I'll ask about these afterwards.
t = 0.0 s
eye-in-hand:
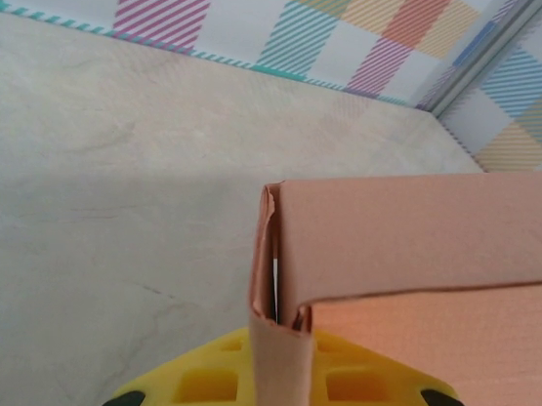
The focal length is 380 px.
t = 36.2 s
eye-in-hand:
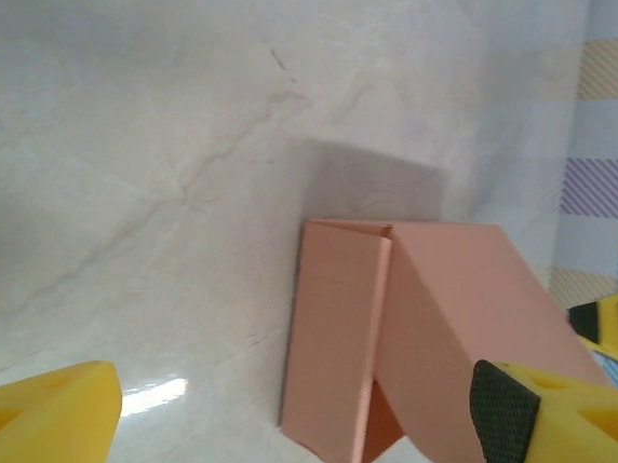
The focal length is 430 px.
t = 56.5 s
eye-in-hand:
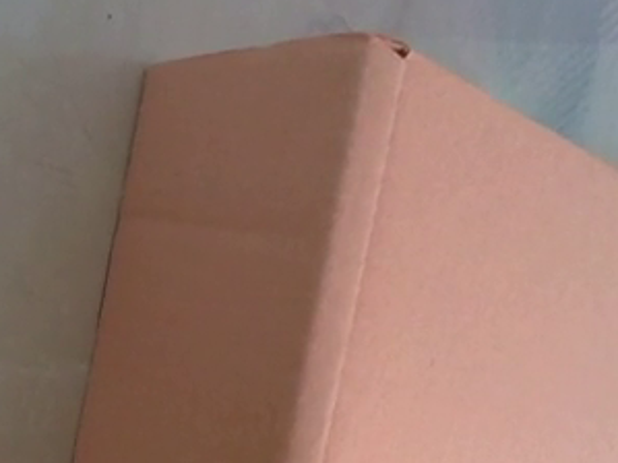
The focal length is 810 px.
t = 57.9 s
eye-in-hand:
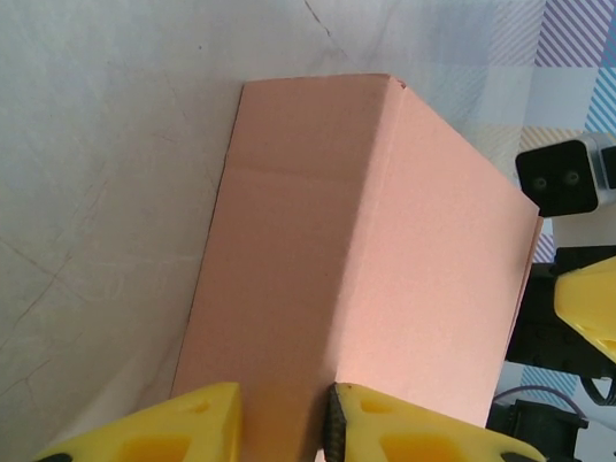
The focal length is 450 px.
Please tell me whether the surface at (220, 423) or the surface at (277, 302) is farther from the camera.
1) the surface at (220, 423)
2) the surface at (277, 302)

2

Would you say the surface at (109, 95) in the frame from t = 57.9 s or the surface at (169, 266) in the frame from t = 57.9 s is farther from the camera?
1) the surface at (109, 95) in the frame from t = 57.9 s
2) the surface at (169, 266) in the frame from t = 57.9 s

2

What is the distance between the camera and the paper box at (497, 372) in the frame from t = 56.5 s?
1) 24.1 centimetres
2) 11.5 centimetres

2

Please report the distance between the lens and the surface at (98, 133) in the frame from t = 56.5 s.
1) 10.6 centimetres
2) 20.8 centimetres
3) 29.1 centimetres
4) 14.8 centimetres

1

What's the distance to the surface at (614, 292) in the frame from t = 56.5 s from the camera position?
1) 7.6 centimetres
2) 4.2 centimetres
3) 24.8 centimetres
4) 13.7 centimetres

4

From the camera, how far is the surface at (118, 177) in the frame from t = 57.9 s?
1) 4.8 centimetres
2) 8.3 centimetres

2

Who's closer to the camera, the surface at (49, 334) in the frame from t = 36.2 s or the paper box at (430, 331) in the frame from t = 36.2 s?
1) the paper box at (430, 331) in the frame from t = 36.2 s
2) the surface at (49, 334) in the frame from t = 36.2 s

2

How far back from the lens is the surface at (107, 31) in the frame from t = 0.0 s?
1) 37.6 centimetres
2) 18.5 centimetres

1

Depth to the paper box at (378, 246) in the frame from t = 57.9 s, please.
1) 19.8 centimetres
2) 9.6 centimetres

2

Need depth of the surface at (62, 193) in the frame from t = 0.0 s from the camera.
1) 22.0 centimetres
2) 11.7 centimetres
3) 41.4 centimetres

1

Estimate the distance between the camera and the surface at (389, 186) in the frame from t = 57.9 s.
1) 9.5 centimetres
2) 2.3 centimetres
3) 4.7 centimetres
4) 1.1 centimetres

1

